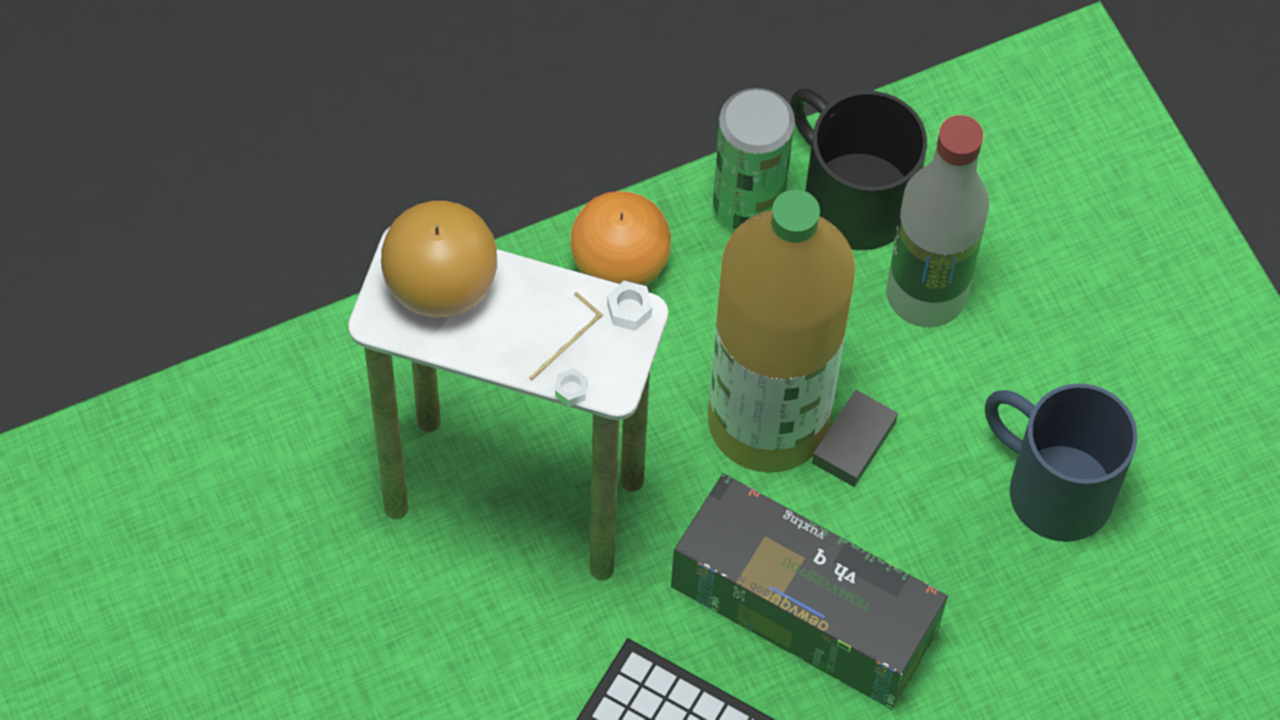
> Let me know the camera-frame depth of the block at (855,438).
2.33 m
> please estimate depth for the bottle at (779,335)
2.14 m
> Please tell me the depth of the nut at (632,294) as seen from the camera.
2.07 m
